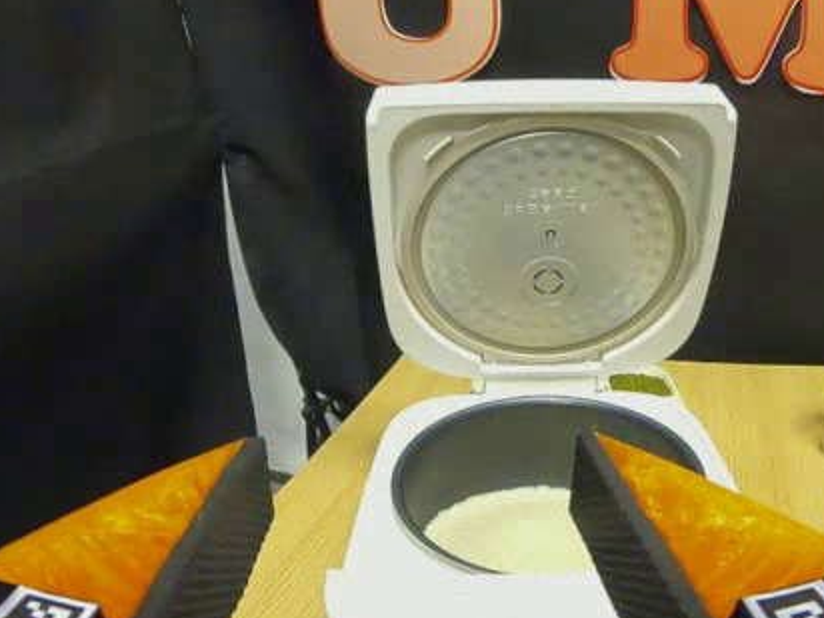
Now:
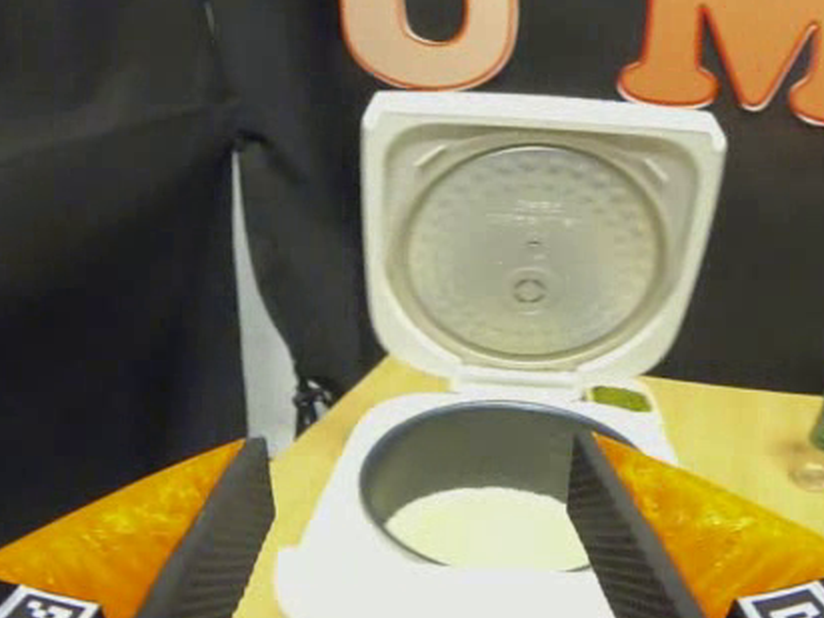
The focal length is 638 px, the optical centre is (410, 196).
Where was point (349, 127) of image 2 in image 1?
[343, 128]
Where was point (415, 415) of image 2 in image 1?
[441, 417]
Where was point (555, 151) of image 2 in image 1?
[564, 134]
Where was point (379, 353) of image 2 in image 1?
[391, 357]
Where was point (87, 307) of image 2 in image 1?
[87, 332]
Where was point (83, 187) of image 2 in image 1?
[72, 209]
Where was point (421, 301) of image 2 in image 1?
[436, 300]
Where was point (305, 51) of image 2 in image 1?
[285, 57]
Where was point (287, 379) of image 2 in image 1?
[293, 391]
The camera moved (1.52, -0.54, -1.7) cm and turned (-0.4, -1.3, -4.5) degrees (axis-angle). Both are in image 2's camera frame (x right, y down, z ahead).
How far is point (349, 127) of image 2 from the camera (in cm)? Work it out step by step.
Match in image 1: (343, 128)
Lens distortion: too large to triangulate
Depth ≈ 102.8 cm
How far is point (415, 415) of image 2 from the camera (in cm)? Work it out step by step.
Match in image 1: (441, 417)
Lens distortion: too large to triangulate
Depth ≈ 46.2 cm
